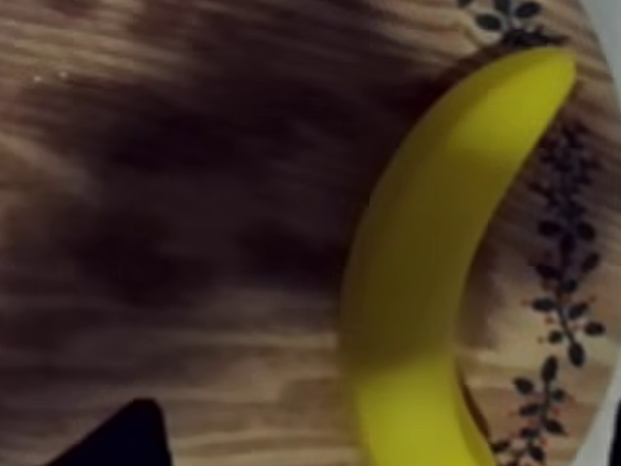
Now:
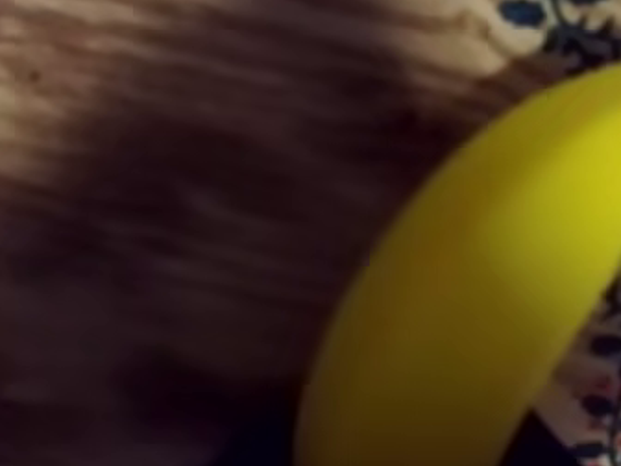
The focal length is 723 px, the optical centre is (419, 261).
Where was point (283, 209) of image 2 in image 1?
[350, 134]
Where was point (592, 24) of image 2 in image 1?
[529, 29]
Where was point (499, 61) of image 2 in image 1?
[475, 49]
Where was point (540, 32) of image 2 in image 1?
[499, 33]
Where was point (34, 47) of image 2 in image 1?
[206, 32]
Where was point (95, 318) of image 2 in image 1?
[229, 200]
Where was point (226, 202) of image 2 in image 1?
[317, 129]
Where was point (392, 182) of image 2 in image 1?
[414, 119]
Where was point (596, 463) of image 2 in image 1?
[548, 315]
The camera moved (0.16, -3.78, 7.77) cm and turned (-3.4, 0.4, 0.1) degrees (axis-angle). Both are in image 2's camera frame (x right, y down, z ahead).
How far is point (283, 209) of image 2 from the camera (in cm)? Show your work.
Match in image 1: (350, 134)
Lens distortion: small
Corrected for the turn = (350, 134) rotated by (3.4, -0.4, -0.1) degrees = (344, 89)
Shift in y = 89 - 209 = -120 px
Pixels from centre = 89 - 261 = -172 px
Depth = (focal length * move down - pixels from centre * move ahead) / shift = (723 * (-3.78) - (-172) * 7.77) / (-120) = (-2732.94 - (-1336.44)) / (-120) = -1396.5 / (-120) = 11.6 cm
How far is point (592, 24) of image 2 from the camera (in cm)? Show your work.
Match in image 1: (529, 29)
Lens distortion: too large to triangulate
Depth by eye: about 10.6 cm
